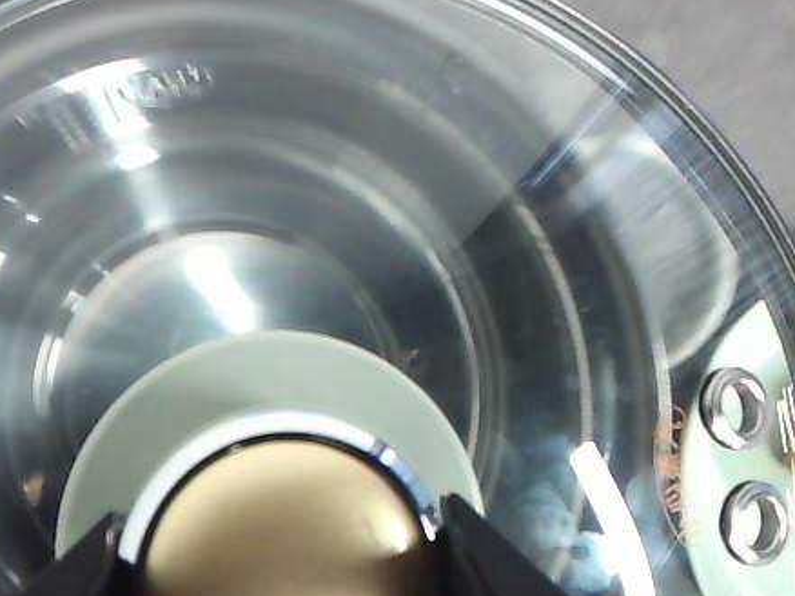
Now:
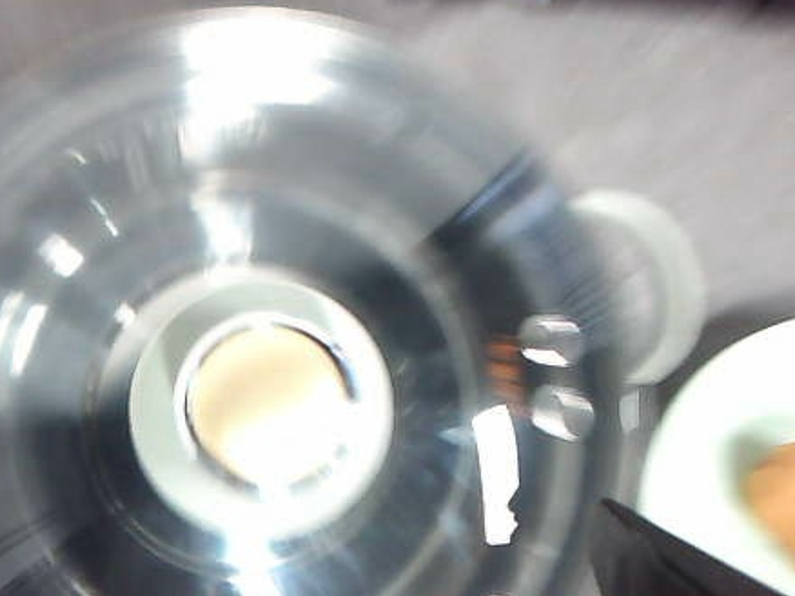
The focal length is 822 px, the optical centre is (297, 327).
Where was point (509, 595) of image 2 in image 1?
out of view
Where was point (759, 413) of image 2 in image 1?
out of view
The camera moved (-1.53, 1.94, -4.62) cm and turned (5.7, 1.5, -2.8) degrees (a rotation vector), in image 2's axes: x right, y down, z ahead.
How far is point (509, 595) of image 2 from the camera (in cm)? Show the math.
Match in image 1: out of view, so can't triangulate
Depth ≈ 27.1 cm
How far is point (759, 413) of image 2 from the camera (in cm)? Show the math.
Match in image 1: out of view, so can't triangulate
Depth ≈ 42.2 cm
